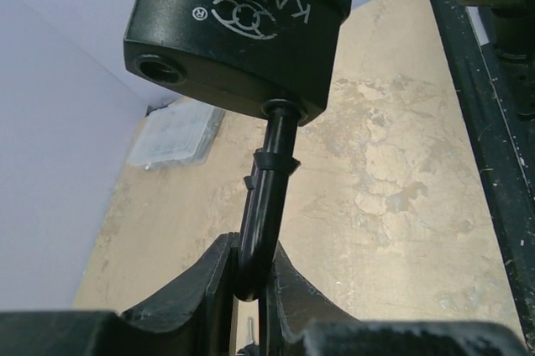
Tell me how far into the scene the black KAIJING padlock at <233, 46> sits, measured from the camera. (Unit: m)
~0.084 m.
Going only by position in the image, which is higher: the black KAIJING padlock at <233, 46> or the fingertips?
The black KAIJING padlock at <233, 46>.
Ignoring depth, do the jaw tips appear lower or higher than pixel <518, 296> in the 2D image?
Higher.
